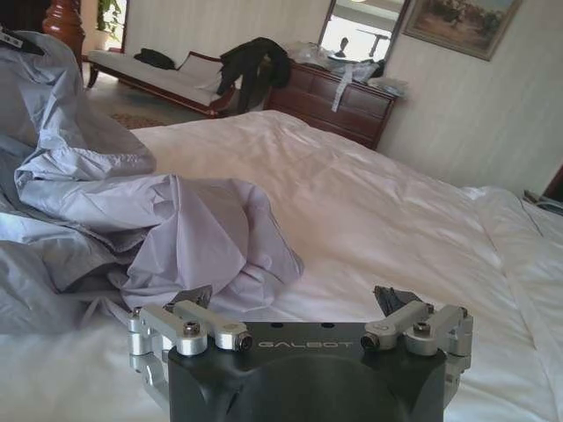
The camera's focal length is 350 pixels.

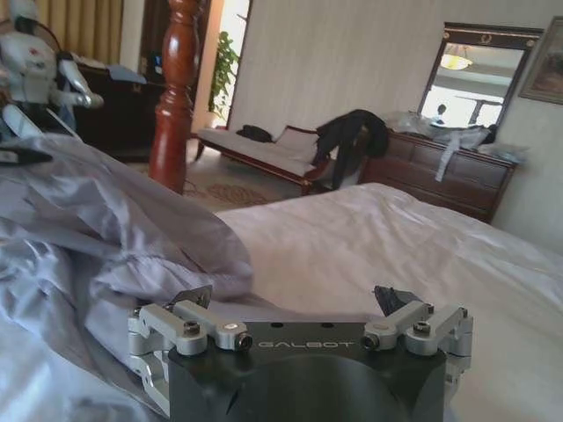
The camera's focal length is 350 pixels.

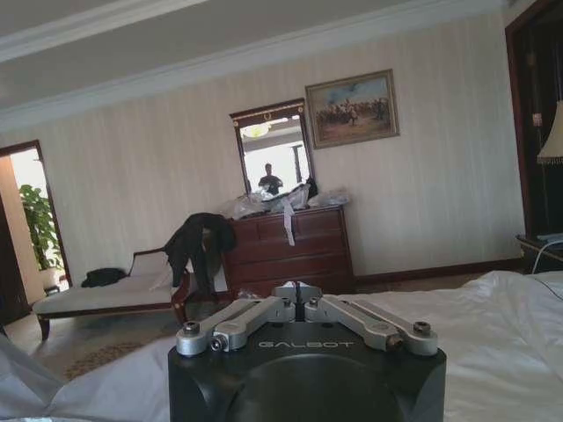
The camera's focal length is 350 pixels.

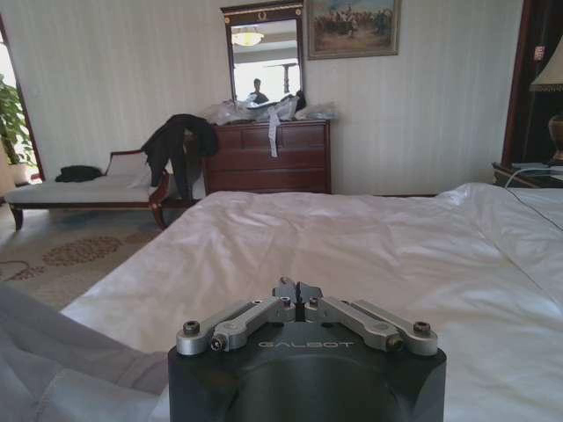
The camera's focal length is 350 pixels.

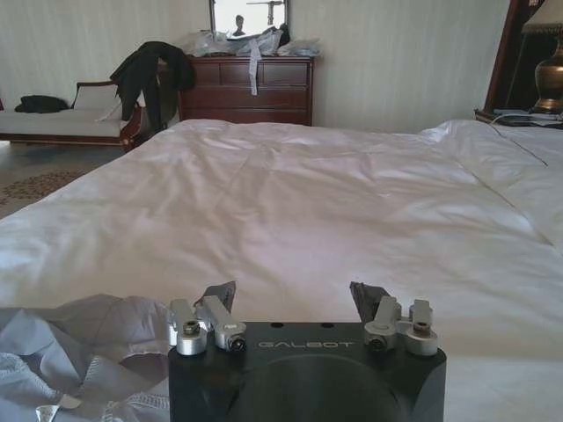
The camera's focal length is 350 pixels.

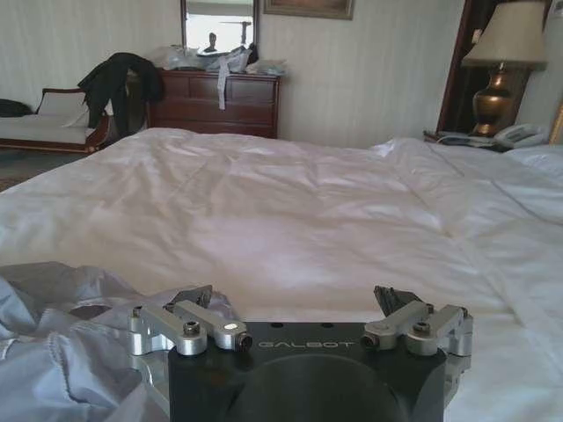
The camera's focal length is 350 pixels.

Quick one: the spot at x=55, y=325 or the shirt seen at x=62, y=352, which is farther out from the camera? the spot at x=55, y=325
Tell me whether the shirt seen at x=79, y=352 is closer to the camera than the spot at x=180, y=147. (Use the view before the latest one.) yes
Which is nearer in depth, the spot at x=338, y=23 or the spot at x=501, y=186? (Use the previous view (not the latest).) the spot at x=501, y=186
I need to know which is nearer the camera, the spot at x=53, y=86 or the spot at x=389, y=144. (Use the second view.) the spot at x=53, y=86
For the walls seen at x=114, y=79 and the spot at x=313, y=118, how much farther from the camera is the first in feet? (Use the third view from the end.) 2.2 feet
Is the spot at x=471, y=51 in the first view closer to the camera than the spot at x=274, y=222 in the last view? no
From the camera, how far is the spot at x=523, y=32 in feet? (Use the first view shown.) 9.5 feet
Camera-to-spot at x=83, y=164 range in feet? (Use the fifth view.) 10.1 feet
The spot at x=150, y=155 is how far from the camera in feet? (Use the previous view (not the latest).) 3.6 feet
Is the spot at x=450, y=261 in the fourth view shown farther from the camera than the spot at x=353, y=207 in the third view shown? no
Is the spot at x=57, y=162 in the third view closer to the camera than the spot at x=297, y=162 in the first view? no
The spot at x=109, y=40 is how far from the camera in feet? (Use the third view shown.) 9.0 feet
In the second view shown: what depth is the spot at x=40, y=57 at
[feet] 6.9 feet
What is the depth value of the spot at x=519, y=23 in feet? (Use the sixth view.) 6.0 feet
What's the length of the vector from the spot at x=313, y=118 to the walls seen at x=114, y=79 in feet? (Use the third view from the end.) 7.2 feet
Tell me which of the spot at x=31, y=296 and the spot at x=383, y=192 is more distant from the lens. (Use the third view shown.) the spot at x=31, y=296
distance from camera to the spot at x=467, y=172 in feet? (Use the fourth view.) 10.8 feet
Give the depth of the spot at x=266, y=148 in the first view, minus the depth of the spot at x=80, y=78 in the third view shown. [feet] -7.4 feet
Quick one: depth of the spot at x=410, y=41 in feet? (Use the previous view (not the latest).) 9.9 feet
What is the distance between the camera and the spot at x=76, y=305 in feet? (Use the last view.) 1.4 feet
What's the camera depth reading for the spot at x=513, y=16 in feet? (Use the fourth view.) 9.3 feet
